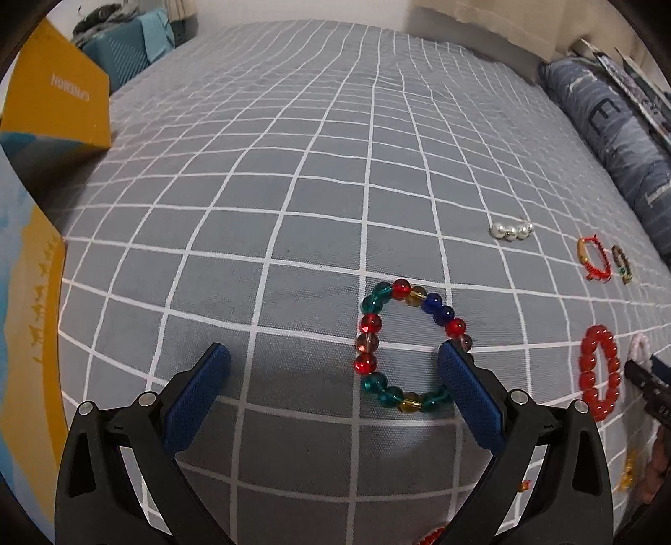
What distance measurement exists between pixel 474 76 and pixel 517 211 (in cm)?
64.9

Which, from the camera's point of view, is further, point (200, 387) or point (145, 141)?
point (145, 141)

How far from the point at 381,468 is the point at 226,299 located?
0.106 meters

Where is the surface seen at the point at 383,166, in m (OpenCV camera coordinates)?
(0.039, -0.087, 0.190)

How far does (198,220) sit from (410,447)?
0.561ft

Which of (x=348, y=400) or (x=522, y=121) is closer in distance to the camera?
(x=348, y=400)

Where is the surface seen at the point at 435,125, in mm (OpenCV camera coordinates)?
(125, -186, 261)

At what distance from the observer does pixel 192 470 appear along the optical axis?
7.5 centimetres

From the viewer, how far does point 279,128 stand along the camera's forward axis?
21.7 centimetres

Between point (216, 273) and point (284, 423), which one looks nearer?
point (284, 423)

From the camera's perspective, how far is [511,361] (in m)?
0.112

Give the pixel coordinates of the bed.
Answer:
(293, 176)

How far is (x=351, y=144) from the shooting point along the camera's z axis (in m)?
0.206

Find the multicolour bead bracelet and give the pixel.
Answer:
(409, 348)

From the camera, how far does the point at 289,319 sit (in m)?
0.117

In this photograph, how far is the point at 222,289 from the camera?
0.122 meters

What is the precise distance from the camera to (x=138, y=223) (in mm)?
141

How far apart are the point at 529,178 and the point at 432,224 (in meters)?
0.201

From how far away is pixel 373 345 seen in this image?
0.111m
